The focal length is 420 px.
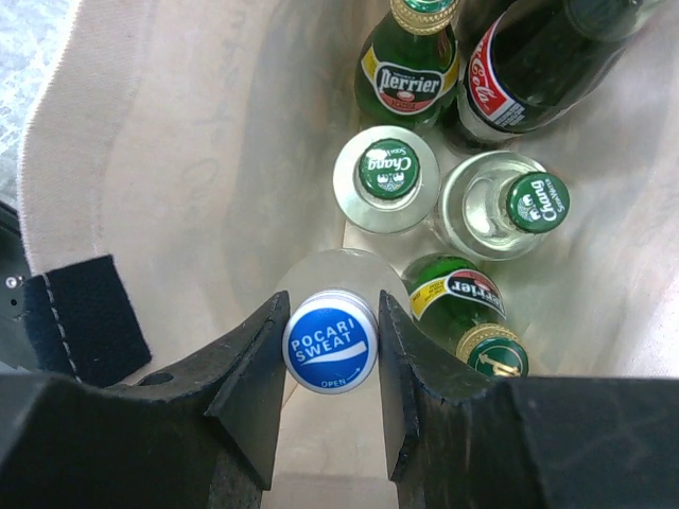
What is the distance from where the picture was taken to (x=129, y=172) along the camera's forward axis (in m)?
0.132

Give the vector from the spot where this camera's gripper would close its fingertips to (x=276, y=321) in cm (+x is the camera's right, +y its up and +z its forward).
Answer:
(-1.5, -0.1, -3.1)

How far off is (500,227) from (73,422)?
0.196 meters

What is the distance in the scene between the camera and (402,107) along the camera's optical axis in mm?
242

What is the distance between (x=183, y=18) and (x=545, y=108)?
0.164m

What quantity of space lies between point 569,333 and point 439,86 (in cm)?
14.6

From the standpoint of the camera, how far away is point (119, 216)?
0.130m

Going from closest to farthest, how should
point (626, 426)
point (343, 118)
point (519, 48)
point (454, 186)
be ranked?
point (626, 426)
point (519, 48)
point (454, 186)
point (343, 118)

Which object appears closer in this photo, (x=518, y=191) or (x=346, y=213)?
(x=518, y=191)

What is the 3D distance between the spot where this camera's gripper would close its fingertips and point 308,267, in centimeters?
2.9

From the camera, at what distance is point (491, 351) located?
168 millimetres

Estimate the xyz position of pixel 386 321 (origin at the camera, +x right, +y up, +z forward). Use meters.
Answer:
(0.011, -0.019, 0.115)

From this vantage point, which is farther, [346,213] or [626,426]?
[346,213]

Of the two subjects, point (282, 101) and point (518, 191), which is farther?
point (282, 101)

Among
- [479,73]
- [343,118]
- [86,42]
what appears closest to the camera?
[86,42]

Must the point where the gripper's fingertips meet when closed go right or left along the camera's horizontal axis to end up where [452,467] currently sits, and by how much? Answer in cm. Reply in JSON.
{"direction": "right", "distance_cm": 1.9}

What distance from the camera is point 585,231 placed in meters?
0.230

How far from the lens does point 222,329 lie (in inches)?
7.14

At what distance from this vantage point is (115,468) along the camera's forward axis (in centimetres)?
4.6

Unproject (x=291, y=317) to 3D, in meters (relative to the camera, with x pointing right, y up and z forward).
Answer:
(-0.017, -0.020, 0.128)

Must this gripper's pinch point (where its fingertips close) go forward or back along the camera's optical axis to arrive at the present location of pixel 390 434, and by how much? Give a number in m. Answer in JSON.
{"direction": "back", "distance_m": 0.048}

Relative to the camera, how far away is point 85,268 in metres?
0.117

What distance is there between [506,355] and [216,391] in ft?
0.428

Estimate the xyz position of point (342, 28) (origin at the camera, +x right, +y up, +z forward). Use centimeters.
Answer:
(-0.3, 14.6, 27.0)

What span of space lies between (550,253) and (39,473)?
0.888 ft

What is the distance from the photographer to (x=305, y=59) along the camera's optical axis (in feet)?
0.757
